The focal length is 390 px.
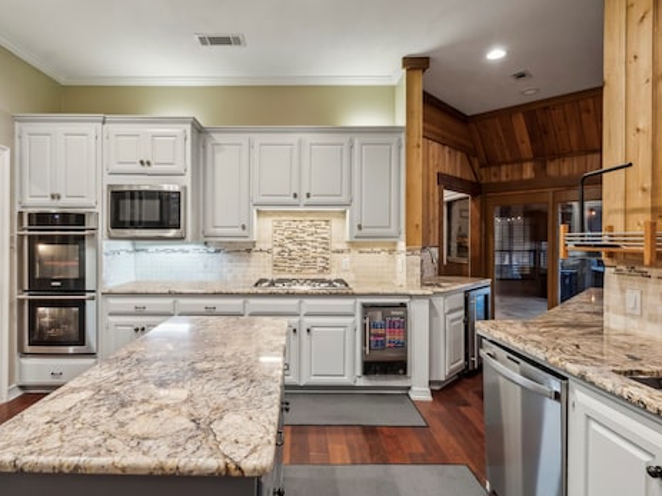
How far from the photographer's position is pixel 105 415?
3.19ft

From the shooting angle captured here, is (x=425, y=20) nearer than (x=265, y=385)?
No

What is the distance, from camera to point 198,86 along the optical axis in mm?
3968

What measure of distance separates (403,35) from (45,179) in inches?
134

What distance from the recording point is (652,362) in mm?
1613

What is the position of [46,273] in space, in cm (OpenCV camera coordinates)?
(-254, 23, 321)

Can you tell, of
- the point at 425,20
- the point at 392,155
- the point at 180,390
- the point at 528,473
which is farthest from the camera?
the point at 392,155

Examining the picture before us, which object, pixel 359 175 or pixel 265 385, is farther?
pixel 359 175

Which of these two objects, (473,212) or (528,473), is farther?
(473,212)

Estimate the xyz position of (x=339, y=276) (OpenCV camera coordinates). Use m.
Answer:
(0.07, 0.30, 4.11)

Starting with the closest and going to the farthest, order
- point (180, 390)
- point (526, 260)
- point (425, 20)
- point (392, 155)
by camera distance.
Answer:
1. point (180, 390)
2. point (425, 20)
3. point (392, 155)
4. point (526, 260)

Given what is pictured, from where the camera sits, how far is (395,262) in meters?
4.12

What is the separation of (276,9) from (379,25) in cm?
83

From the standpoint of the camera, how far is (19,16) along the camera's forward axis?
276cm

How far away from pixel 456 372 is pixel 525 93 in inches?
124

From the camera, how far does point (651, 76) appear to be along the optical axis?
1928 mm

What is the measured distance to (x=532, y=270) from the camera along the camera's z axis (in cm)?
520

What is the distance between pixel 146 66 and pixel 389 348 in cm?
356

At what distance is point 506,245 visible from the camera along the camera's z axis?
526cm

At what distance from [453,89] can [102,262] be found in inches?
160

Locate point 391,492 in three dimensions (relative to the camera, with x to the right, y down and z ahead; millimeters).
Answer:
(331, 1390, 2243)

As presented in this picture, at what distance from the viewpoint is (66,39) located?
10.2 feet

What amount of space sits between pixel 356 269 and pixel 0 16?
3.73 metres
